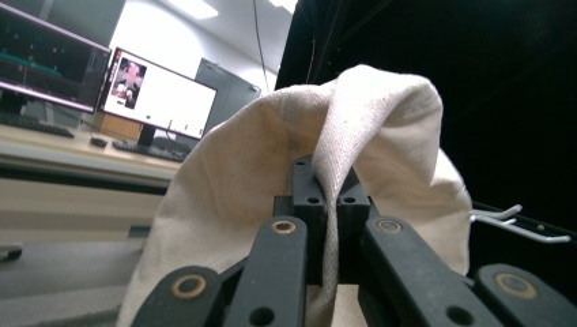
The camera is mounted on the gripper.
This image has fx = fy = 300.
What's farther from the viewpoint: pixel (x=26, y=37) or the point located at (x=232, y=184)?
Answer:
pixel (x=26, y=37)
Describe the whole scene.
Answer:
A black gripper is holding a piece of cream-colored fabric up close to the camera. On the left, a desk holds two lit monitors in an office-like room with ceiling lights. The right side is mostly black, with pale metal prongs sticking out near the fabric.
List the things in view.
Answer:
Cream fabric, a black gripper, two monitors, keyboards, a mouse, a desk, ceiling lights and pale metal prongs.
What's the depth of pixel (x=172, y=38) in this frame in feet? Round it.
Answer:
approximately 13 feet
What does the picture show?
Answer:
A black gripper pinches a cream-colored fabric item, with a desk and computer monitors in the background.
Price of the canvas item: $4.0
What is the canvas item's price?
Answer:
The canvas item costs $4.0.
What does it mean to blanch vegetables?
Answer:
Boil briefly, then cool in ice water.
